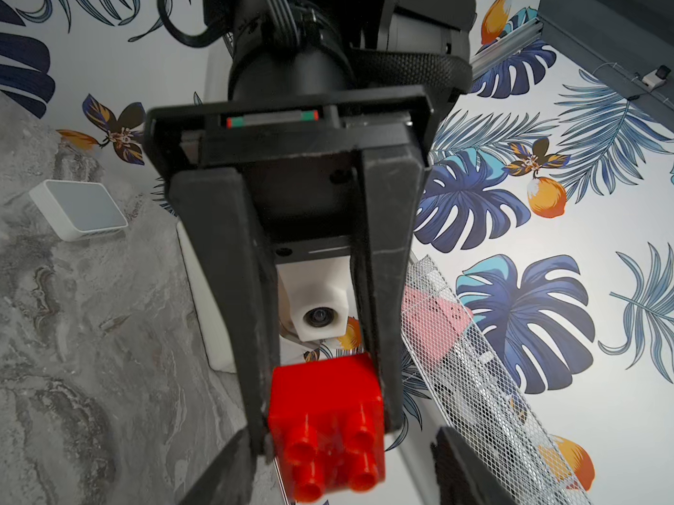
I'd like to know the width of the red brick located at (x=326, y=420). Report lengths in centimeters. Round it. Around 3 centimeters.
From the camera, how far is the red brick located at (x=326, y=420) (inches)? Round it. Around 4 inches.
